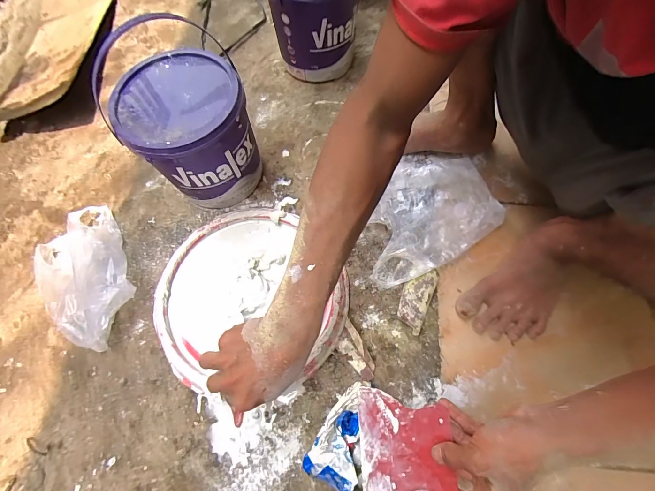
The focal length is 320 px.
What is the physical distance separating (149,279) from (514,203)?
0.66m

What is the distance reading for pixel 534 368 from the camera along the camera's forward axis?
479 millimetres

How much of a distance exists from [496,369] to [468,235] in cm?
21.2

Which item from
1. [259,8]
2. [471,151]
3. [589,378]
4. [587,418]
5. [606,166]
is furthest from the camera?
[259,8]

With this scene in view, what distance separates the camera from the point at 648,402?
0.911ft

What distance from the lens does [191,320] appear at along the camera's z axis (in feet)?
1.67

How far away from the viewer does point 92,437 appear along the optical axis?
0.47 m

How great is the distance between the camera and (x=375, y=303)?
0.52 m

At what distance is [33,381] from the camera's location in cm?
50.8

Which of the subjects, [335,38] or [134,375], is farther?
[335,38]

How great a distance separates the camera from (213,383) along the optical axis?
0.37m

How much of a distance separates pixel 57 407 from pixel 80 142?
50.5 centimetres

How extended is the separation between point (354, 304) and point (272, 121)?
412 millimetres

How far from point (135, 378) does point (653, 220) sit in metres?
0.65

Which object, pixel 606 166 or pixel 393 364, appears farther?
pixel 393 364

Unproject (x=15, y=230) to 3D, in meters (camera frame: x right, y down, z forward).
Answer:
(-0.581, -0.029, 0.604)

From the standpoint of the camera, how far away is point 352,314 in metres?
0.52

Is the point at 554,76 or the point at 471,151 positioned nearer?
the point at 554,76

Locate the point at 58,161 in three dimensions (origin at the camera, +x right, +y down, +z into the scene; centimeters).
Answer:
(-54.4, -17.1, 65.5)

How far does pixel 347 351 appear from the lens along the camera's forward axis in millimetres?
485

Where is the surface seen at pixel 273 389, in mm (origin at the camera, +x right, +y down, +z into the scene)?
(-58, 155, 346)

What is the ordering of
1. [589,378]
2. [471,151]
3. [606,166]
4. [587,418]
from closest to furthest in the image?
1. [587,418]
2. [606,166]
3. [589,378]
4. [471,151]

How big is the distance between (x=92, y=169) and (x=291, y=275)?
1.841 feet
